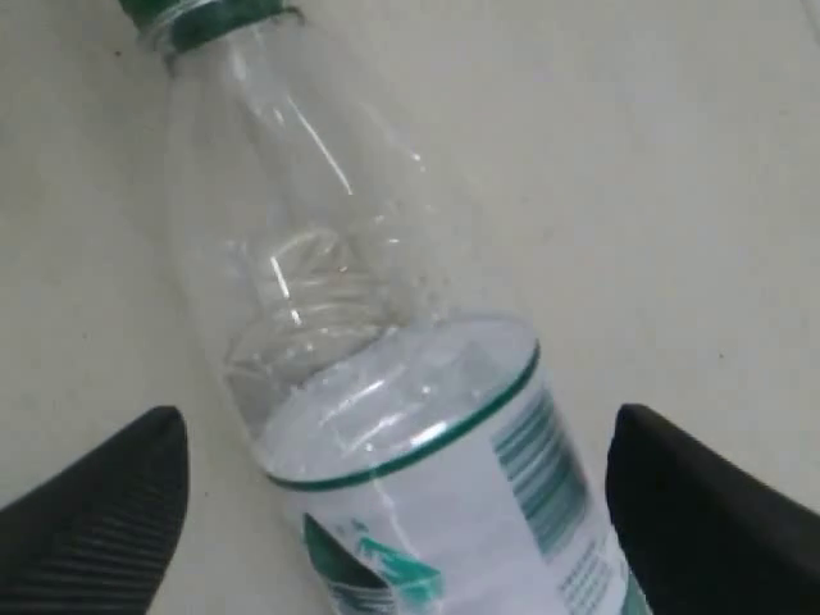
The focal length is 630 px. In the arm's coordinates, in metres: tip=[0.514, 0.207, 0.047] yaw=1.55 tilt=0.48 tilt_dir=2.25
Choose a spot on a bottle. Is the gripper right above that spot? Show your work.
Bottle: at (385, 383)
Spot straight below the gripper: (405, 449)
Gap right in the picture: about -0.005 m
Gap up in the picture: about 0.013 m
Picture right, in the arm's axes = (cos(yaw), sin(yaw)) = (cos(1.55), sin(1.55)) = (0.021, 1.000)
Picture up, in the arm's axes = (-sin(yaw), cos(yaw)) = (-1.000, 0.021)
Move = gap right * picture right + gap up * picture up = -0.005 * (0.021, 1.000) + 0.013 * (-1.000, 0.021) = (-0.013, -0.005) m
Goal = tip + move = (0.514, 0.207) + (-0.013, -0.005) = (0.501, 0.202) m
Distance to move = sqrt((-0.013)^2 + (-0.005)^2) = 0.014 m
Lined up (within 0.02 m)? 0.014 < 0.02, so yes
